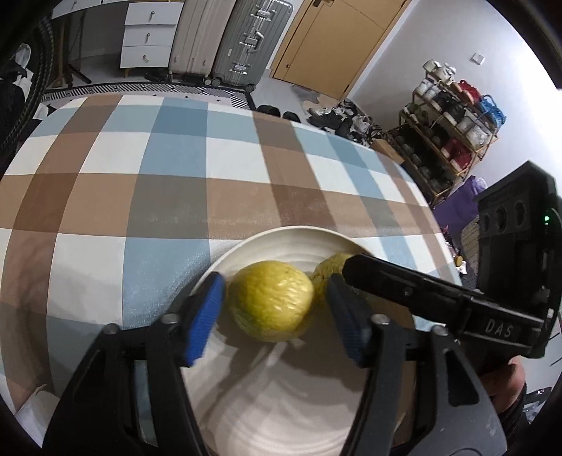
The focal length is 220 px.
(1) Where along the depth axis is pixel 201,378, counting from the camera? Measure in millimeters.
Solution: Around 104 mm
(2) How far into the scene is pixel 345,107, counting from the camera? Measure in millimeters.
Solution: Around 1959 mm
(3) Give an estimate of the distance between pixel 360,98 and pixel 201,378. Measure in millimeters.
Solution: Around 2783 mm
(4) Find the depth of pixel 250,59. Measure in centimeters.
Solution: Around 125 cm
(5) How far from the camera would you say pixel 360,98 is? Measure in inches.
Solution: Around 84 in
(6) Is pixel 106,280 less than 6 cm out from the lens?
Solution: Nope
